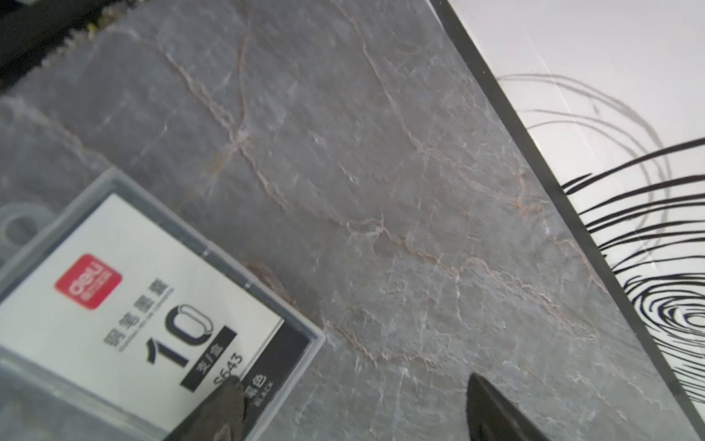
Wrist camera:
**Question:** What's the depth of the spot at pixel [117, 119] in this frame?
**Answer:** 95 mm

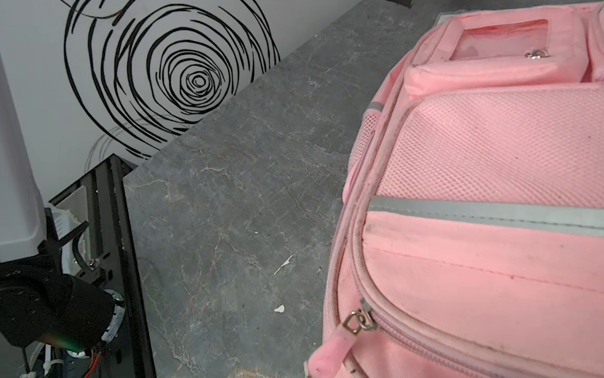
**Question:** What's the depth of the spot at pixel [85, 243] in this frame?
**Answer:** 521 mm

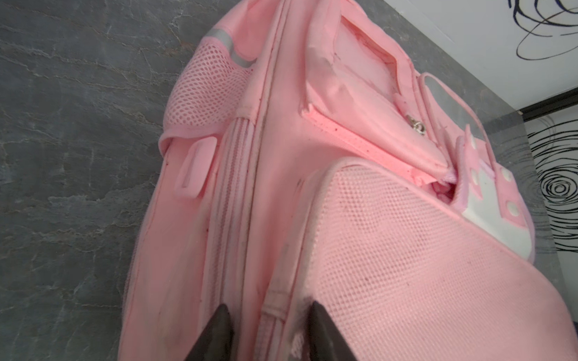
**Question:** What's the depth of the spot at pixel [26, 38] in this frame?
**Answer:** 153 mm

